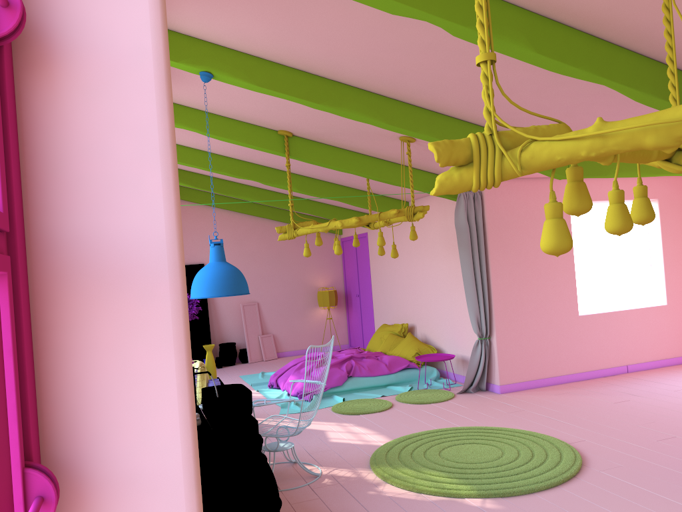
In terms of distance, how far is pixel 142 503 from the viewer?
2.64ft

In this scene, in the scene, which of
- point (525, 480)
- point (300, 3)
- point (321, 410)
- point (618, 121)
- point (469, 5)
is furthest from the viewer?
point (321, 410)

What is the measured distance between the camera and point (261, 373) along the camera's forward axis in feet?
36.3

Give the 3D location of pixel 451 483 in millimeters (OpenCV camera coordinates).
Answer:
(902, 1790, 4806)

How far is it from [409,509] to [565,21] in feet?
12.0

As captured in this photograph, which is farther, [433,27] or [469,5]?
[433,27]

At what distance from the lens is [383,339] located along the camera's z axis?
10.3m

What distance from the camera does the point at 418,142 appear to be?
275 inches

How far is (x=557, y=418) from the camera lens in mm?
6615

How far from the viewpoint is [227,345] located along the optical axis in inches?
488

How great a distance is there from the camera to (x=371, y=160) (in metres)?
7.89

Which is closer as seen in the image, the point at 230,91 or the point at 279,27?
the point at 279,27

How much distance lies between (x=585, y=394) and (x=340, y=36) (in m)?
5.56

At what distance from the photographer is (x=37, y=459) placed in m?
0.74

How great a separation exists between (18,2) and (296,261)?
12703 mm

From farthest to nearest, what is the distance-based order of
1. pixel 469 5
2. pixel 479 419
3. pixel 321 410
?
pixel 321 410 → pixel 479 419 → pixel 469 5

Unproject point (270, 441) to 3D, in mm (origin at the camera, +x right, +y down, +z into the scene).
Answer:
(-793, 1990, 6602)

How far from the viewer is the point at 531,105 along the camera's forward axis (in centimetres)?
540

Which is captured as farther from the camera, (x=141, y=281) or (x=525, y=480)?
(x=525, y=480)

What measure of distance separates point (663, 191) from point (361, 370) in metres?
5.42

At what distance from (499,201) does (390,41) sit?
402 cm

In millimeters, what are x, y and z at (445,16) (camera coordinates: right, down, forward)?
(656, -1540, 3693)

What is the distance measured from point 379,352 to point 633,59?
259 inches
